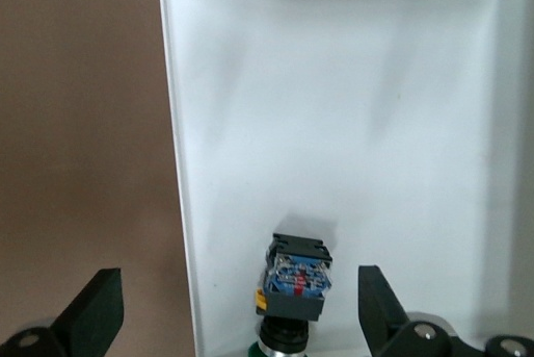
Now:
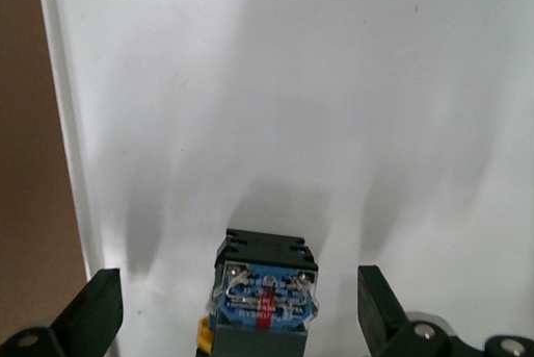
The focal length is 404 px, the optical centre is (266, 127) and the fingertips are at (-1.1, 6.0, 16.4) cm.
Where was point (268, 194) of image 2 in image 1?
[300, 213]
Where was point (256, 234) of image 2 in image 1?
[292, 237]
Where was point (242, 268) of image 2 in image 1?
[286, 258]
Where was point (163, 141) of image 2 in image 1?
[235, 177]
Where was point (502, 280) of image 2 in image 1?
[453, 270]
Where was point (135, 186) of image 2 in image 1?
[216, 205]
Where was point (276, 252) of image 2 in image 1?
[306, 249]
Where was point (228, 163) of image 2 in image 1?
[275, 193]
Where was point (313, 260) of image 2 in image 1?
[329, 254]
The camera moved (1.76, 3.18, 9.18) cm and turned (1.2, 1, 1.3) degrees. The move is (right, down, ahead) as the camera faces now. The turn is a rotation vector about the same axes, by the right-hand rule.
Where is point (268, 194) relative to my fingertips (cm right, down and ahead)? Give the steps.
Match in image 1: (300, 213)
Lens distortion: small
Corrected for the turn = (300, 213) rotated by (-1.2, -1, -1.3) degrees = (295, 221)
Shift in x = 295 - 268 = 27 px
Pixels from centre = 295 - 266 = 29 px
Depth = (focal length * move right - pixels from centre * move ahead) / shift = (404 * 1.76 - 29 * 9.18) / 27 = (711.04 - 266.22) / 27 = 444.82 / 27 = 16.5 cm
Right of the camera = (x - centre x) * depth / focal length = (268 - 266) * 16.5 / 404 = 0.1 cm
Down from the camera = (y - centre y) * depth / focal length = (194 - 127) * 16.5 / 404 = 2.7 cm
From the fingertips = (right, down, depth) - fingertips = (0.1, 2.7, 16.5) - (-1.1, 6.0, 16.4) = (1.2, -3.3, 0.1) cm
If I closed now, would that point be between the fingertips? no
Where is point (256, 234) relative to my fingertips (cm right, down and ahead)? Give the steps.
Match in image 1: (292, 237)
Lens distortion: small
Corrected for the turn = (292, 237) rotated by (-1.2, -1, -1.3) degrees = (288, 245)
Shift in x = 288 - 256 = 32 px
Pixels from centre = 288 - 266 = 22 px
Depth = (focal length * move right - pixels from centre * move ahead) / shift = (404 * 1.76 - 22 * 9.18) / 32 = (711.04 - 201.96) / 32 = 509.08 / 32 = 15.9 cm
Right of the camera = (x - centre x) * depth / focal length = (256 - 266) * 15.9 / 404 = -0.4 cm
Down from the camera = (y - centre y) * depth / focal length = (234 - 127) * 15.9 / 404 = 4.2 cm
From the fingertips = (right, down, depth) - fingertips = (-0.4, 4.2, 15.9) - (-1.1, 6.0, 16.4) = (0.7, -1.8, -0.5) cm
If I closed now, would that point be between the fingertips? maybe
